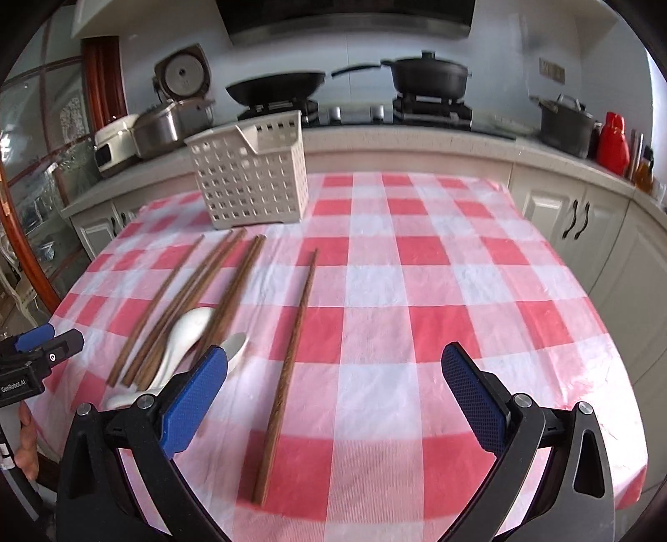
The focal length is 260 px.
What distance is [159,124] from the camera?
23.36 inches

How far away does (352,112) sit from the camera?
76.2 centimetres

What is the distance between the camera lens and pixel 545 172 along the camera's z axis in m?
0.437

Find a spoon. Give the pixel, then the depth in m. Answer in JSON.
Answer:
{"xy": [184, 338], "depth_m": 0.194}

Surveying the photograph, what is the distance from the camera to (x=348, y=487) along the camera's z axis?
11.5cm

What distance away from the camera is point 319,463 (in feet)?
0.421

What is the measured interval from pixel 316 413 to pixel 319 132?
46.7 centimetres

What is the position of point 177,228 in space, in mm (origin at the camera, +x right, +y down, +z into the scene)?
(-281, -85, 394)

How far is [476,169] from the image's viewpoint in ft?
1.532

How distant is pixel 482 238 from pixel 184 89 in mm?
1208

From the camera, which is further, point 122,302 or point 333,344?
point 122,302

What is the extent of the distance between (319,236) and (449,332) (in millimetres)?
196

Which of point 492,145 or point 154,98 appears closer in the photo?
point 492,145

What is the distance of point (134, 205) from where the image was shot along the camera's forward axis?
1.905ft

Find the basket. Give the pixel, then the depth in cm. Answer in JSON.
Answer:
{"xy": [250, 179], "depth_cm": 31.1}

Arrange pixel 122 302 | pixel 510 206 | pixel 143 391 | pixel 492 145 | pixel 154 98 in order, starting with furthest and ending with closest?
pixel 154 98, pixel 492 145, pixel 510 206, pixel 122 302, pixel 143 391

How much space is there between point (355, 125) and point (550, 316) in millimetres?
502

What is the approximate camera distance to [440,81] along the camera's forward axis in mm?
497

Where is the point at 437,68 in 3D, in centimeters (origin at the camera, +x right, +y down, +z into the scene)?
(26.7, -53.9, 46.7)
